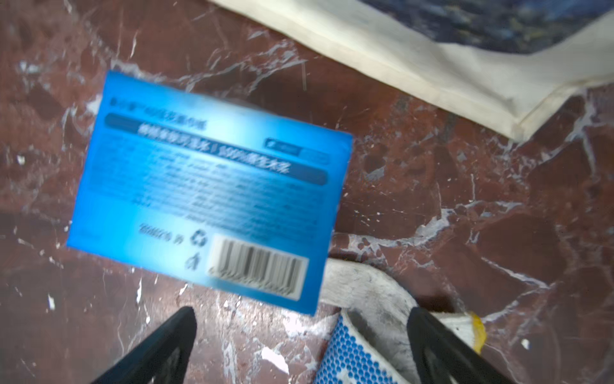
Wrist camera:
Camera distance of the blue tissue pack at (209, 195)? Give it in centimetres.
10.7 centimetres

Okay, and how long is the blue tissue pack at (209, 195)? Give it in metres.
0.129 metres

